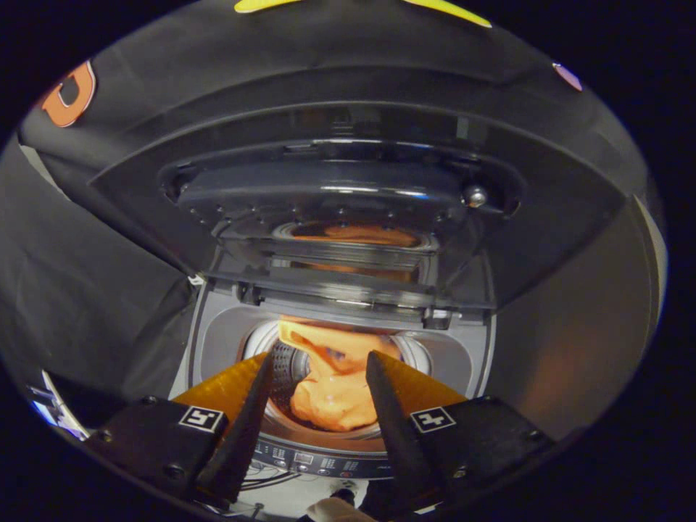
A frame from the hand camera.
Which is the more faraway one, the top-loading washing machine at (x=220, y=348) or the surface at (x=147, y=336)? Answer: surface at (x=147, y=336)
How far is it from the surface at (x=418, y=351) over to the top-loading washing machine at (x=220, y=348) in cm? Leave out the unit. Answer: 24.1
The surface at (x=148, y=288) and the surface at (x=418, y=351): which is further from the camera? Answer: surface at (x=148, y=288)
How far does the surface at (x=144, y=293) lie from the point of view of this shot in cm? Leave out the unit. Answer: 71.9
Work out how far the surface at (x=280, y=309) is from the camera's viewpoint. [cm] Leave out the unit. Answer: 24.1
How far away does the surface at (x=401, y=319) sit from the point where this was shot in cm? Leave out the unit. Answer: 22.0
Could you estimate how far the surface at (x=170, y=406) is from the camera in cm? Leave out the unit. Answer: 5.4
